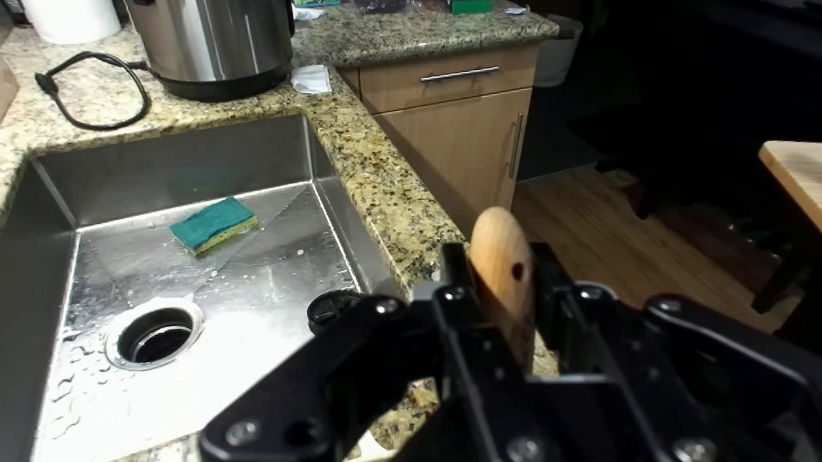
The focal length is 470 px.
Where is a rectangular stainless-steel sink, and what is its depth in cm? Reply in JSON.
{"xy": [244, 157], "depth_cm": 78.6}
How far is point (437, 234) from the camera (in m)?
0.521
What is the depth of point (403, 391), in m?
0.124
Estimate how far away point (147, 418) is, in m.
0.526
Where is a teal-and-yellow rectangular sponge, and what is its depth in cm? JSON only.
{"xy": [215, 224], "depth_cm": 74.3}
